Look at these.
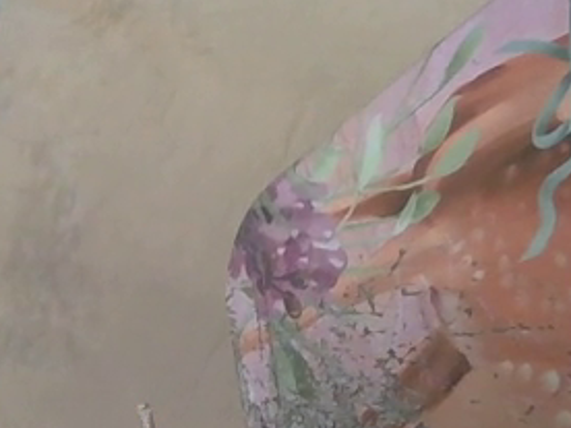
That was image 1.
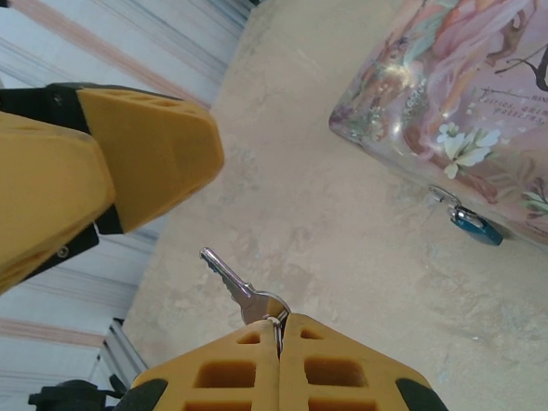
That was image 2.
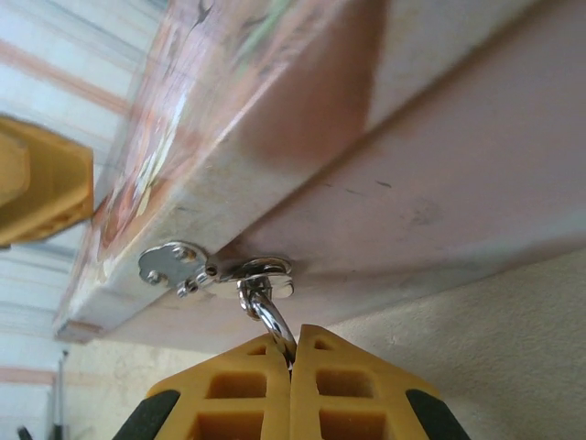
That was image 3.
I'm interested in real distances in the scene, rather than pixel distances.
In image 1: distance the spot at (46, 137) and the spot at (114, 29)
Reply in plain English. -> Roughly 7.2 cm in a straight line.
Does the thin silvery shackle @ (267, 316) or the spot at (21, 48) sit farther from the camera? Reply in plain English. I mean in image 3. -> The spot at (21, 48) is the farther one.
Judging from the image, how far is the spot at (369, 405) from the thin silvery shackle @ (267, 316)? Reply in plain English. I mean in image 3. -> They're about 3.1 cm apart.
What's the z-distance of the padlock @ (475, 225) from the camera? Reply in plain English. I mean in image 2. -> It's roughly 21.8 cm from the lens.
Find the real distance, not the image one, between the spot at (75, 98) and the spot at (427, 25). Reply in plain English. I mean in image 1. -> 22.6 cm or so.
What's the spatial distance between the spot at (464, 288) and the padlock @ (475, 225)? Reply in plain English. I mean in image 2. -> ~5.6 cm
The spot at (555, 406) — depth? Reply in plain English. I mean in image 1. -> Depth: 7.7 cm.
